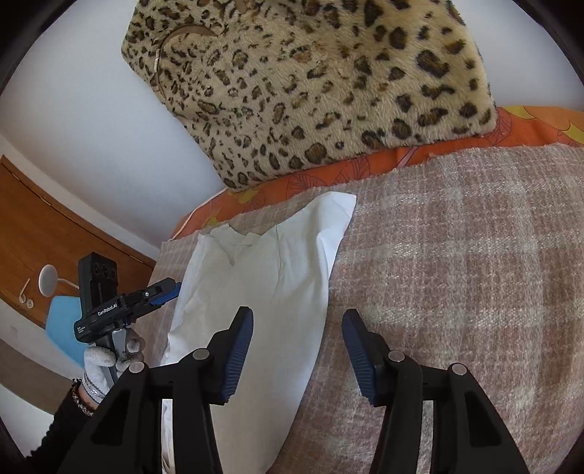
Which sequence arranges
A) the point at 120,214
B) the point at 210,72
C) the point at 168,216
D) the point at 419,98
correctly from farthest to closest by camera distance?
1. the point at 120,214
2. the point at 168,216
3. the point at 210,72
4. the point at 419,98

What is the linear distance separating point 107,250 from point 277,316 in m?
1.717

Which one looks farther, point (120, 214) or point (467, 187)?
point (120, 214)

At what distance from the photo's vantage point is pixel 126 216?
1075 millimetres

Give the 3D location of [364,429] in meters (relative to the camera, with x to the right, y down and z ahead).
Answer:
(0.036, 0.090, 0.085)

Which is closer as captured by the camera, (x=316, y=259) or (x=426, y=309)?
(x=426, y=309)

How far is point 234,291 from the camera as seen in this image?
0.200 meters

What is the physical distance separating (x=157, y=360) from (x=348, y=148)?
1.253 feet

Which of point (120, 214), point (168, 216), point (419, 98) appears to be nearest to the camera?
point (419, 98)

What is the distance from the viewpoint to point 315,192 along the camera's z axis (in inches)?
7.78

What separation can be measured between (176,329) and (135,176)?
2.469 ft

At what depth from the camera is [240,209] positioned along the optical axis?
0.300 m

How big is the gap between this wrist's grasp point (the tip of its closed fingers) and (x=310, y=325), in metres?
0.014

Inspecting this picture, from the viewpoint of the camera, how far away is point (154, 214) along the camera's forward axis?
91.4 cm

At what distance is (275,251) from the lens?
0.595 ft

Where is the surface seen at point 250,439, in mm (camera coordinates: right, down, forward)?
(-32, 135, 120)

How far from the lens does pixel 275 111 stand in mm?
195

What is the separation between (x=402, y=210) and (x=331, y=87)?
12.0 centimetres

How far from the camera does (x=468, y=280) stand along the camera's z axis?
88 mm

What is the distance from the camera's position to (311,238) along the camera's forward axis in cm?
15.7

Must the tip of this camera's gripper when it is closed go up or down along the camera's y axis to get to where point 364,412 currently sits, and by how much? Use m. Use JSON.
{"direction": "down", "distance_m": 0.046}

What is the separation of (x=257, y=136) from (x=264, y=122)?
2.4 centimetres

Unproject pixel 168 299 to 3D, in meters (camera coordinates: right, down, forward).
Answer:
(-0.174, 0.064, 0.271)

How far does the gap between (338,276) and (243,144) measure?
204 millimetres

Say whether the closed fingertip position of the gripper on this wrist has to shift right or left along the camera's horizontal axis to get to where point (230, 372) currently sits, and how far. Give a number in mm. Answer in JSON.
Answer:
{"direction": "left", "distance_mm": 24}

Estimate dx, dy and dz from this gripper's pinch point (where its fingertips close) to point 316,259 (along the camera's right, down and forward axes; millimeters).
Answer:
(13, -32, 18)

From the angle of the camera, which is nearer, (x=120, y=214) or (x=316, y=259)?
(x=316, y=259)
